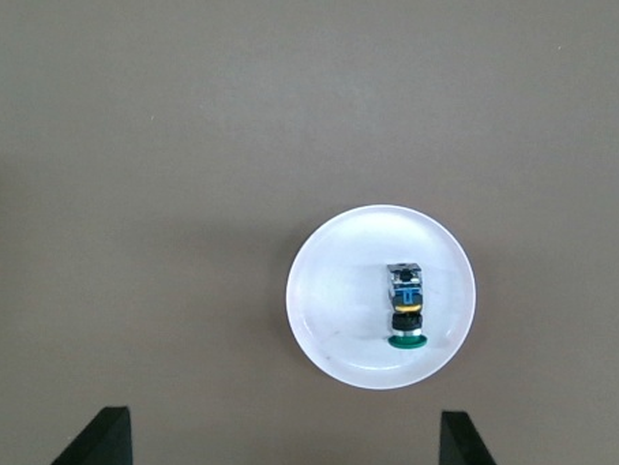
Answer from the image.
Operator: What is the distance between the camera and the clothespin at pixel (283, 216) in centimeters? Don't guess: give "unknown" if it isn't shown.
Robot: unknown
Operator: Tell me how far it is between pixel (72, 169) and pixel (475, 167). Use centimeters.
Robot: around 39.9 cm
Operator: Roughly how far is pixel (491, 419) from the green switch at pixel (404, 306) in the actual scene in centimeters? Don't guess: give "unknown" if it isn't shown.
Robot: around 17.0 cm
